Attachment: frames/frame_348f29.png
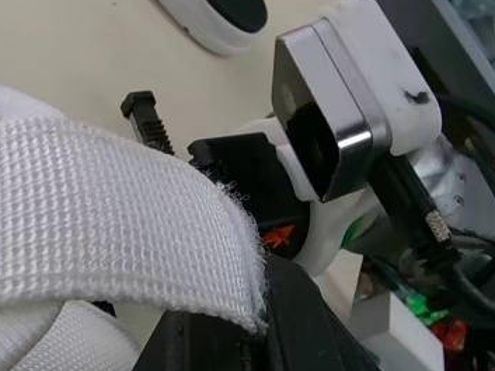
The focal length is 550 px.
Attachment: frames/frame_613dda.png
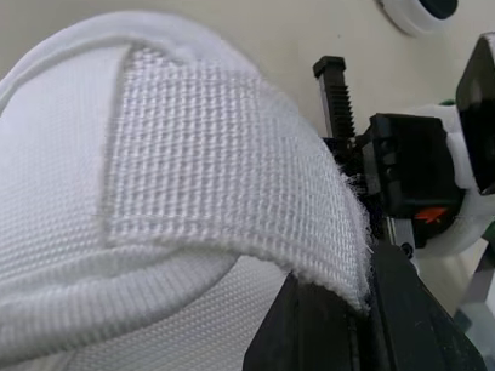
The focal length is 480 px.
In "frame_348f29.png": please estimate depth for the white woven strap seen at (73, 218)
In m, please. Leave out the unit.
0.060

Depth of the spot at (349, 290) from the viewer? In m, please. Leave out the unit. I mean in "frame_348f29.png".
0.350

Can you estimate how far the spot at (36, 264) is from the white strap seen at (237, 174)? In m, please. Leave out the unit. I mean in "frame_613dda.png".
0.029

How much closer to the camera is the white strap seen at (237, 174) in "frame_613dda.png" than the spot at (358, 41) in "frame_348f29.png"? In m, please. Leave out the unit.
0.086

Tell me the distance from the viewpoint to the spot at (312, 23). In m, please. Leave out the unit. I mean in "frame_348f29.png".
0.155

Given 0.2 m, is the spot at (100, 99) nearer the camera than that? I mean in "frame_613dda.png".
yep

